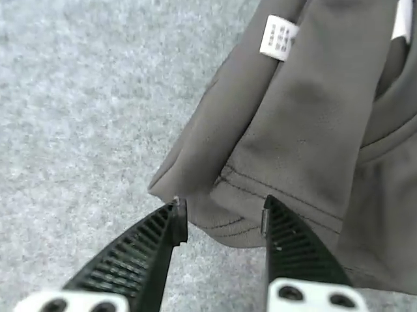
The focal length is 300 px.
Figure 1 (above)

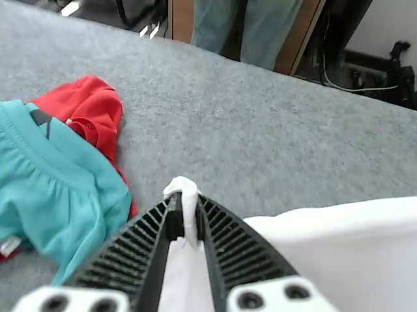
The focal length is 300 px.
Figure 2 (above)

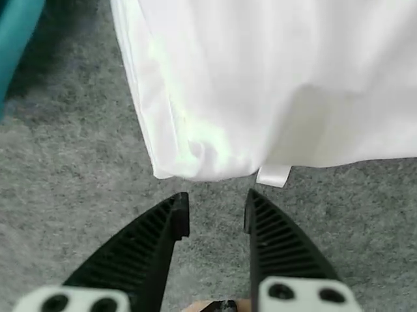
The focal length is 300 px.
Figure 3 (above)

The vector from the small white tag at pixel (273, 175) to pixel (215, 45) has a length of 6.8 cm.
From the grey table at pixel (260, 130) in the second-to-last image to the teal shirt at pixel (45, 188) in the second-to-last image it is 26.4 cm.
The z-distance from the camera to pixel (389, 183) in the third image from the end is 13.1 cm.
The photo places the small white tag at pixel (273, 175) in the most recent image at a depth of 14.2 cm.
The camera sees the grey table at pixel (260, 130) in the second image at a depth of 39.9 cm.
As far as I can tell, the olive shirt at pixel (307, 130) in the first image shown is 12.3 cm from the camera.
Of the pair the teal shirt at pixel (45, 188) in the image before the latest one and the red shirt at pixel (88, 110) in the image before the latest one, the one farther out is the red shirt.
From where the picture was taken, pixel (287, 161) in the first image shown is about 12.7 cm away.
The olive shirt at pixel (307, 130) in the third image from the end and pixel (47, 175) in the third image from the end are 12.8 cm apart.
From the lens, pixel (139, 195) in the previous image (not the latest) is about 32.2 cm away.
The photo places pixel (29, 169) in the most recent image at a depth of 14.4 cm.
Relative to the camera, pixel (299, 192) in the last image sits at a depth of 15.6 cm.
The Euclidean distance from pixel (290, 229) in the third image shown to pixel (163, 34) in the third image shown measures 8.2 cm.
